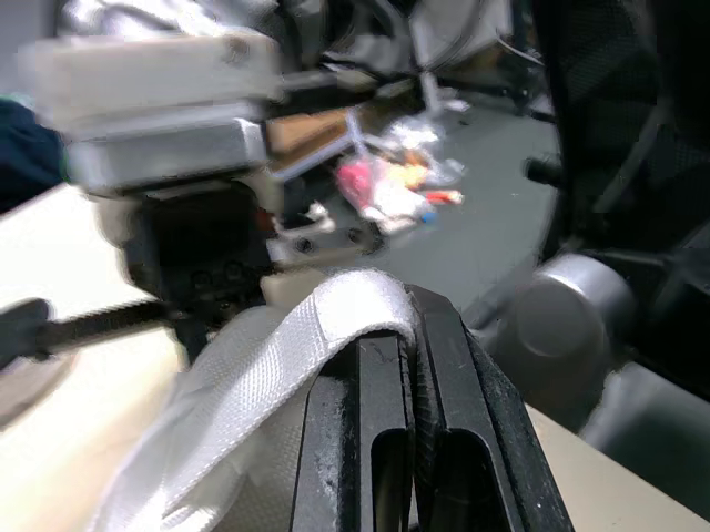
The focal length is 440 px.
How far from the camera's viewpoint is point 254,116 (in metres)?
0.105

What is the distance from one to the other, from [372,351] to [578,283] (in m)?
0.301

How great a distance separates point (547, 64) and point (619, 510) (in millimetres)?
456

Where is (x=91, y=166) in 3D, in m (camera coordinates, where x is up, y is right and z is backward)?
(0.022, -0.059, -0.097)

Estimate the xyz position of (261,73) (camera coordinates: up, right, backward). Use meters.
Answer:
(0.046, -0.022, -0.103)

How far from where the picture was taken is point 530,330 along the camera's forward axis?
1.120ft

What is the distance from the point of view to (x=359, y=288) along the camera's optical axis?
8.1 centimetres

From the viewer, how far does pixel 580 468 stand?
5.77 inches

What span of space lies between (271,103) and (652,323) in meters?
0.313

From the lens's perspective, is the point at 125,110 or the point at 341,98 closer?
the point at 125,110

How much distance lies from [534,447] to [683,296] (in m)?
0.282

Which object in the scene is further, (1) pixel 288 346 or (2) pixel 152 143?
(2) pixel 152 143

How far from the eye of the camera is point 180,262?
133mm

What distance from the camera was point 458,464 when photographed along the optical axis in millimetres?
60

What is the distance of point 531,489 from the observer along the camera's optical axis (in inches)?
2.17

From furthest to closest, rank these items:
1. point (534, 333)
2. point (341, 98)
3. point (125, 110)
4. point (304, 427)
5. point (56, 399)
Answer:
1. point (534, 333)
2. point (56, 399)
3. point (341, 98)
4. point (125, 110)
5. point (304, 427)

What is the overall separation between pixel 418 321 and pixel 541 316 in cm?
29.1

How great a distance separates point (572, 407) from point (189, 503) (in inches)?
12.72

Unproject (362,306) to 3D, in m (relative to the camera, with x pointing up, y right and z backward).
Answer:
(-0.007, 0.001, -0.076)

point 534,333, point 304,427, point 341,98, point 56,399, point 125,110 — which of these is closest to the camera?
point 304,427

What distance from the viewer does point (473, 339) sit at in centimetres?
7.5

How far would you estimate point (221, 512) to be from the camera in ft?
0.298

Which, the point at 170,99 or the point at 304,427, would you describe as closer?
the point at 304,427
